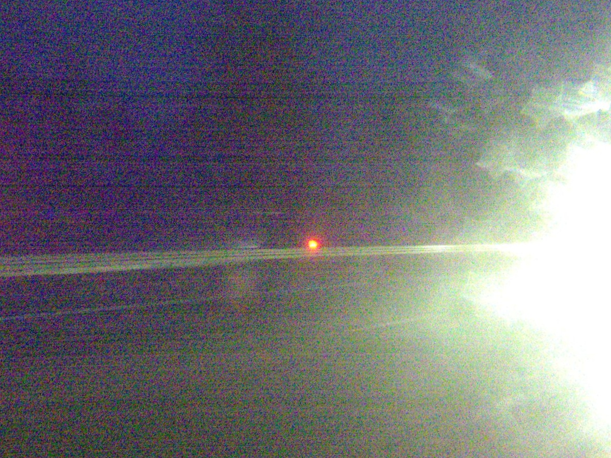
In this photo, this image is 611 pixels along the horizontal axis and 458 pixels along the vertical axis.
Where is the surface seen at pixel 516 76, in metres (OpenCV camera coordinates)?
(0.45, -0.32, 1.10)

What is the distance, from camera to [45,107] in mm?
14798

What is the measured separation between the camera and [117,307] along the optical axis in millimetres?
8725

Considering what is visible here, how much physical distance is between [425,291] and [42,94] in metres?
12.6

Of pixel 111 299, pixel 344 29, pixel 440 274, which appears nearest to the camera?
pixel 344 29

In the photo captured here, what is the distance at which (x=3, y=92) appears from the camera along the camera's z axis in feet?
46.4

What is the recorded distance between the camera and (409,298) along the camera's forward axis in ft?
32.5

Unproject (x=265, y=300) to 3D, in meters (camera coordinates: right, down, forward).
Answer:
(-0.71, 1.25, 9.37)

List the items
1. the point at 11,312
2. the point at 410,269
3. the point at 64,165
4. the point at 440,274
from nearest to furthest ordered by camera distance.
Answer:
1. the point at 11,312
2. the point at 440,274
3. the point at 410,269
4. the point at 64,165

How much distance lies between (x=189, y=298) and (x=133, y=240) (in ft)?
206

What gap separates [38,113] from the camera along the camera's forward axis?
48.5ft

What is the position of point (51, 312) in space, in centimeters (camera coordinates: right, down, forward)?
(-401, 128, 820)

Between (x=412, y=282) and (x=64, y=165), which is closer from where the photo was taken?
(x=412, y=282)

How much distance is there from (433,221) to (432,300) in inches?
2041

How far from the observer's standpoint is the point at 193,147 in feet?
63.1

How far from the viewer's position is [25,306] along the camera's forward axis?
324 inches

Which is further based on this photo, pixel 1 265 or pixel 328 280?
pixel 328 280

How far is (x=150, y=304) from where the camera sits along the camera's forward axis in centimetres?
909

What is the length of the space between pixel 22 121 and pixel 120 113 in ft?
193

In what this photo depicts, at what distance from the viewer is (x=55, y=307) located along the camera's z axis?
27.8 feet

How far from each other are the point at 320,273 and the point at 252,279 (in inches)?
102

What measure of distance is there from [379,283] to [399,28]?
36.9 ft

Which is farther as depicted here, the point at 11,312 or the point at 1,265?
the point at 1,265
